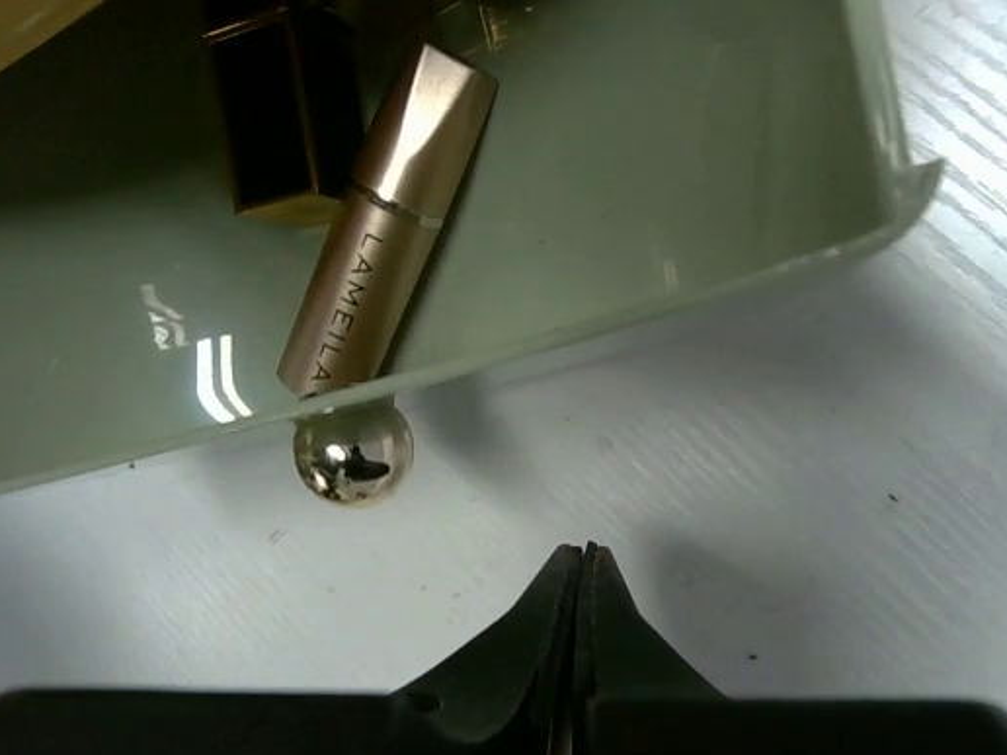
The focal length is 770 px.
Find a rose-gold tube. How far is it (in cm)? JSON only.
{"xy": [428, 125], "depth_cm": 15.9}
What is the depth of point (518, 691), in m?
0.080
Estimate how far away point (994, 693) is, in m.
0.170
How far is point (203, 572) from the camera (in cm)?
26.4
